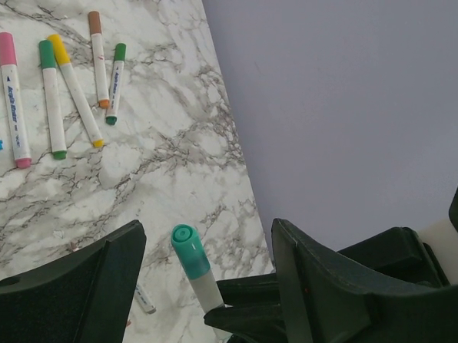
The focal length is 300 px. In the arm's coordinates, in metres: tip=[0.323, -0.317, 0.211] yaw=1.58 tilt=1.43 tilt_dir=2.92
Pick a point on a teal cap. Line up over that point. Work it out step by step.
Teal cap: pixel (190, 252)
Where the gripper would land: (2, 264)
Error right in the picture ≈ -0.010 m, after correcting for the viewing angle (in raw pixels, the point is right of the landing spot)
Error up in the picture ≈ -0.015 m, after correcting for the viewing angle (in raw pixels, the point is above the landing spot)
Picture right, in the arm's axes = (cos(yaw), sin(yaw)) = (cos(1.58), sin(1.58)) = (-0.009, 1.000)
Picture up, in the arm's axes = (-sin(yaw), cos(yaw)) = (-1.000, -0.009)
Move = error right * picture right + error up * picture up = -0.010 * (-0.009, 1.000) + (-0.015) * (-1.000, -0.009) = (0.015, -0.010) m
New position = tip + move = (0.323, -0.317) + (0.015, -0.010) = (0.338, -0.327) m
Distance to move = sqrt(0.015^2 + (-0.010)^2) = 0.018 m
Already lined up (within 0.02 m)? 0.018 < 0.02, so yes
